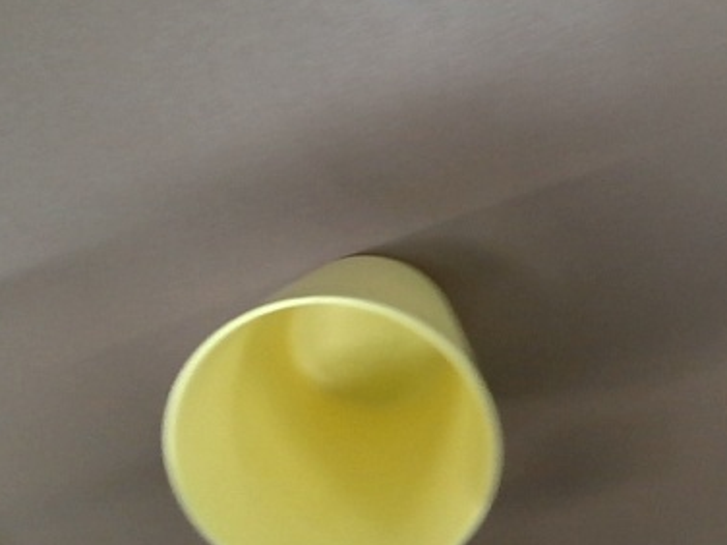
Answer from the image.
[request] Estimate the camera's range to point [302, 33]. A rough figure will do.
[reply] Somewhere near 0.24 meters.
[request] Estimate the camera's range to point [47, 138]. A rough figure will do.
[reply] Somewhere near 0.25 meters.
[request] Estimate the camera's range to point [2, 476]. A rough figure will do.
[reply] Somewhere near 0.29 meters.
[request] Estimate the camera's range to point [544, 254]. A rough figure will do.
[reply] Somewhere near 0.25 meters.
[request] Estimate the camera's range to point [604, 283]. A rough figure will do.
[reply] Somewhere near 0.25 meters.
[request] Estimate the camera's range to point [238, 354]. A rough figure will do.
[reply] Somewhere near 0.21 meters.
